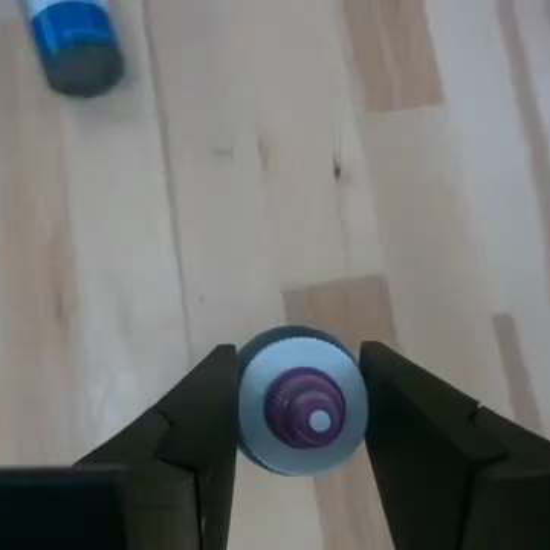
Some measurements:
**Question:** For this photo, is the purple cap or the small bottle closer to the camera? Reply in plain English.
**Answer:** Going with the purple cap.

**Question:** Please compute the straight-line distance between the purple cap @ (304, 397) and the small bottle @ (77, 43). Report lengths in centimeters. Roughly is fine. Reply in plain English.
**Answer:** Straight line: 18 cm.

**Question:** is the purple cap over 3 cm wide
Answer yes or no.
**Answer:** no

